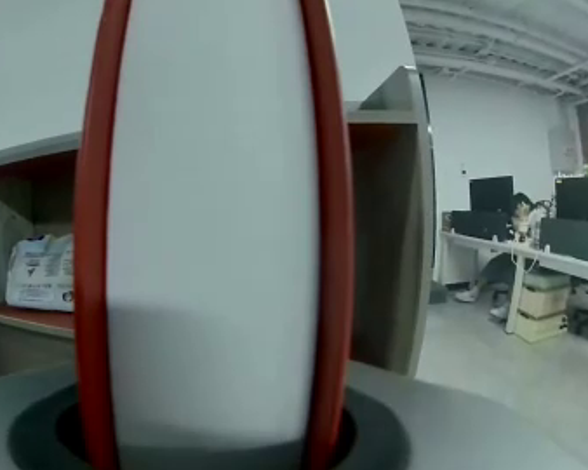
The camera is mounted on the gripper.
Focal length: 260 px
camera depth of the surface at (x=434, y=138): 125.9 in
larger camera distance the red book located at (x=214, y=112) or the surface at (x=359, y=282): the surface at (x=359, y=282)
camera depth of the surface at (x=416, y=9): 75.3 in
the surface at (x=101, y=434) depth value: 1.8 in
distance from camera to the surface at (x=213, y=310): 2.1 in
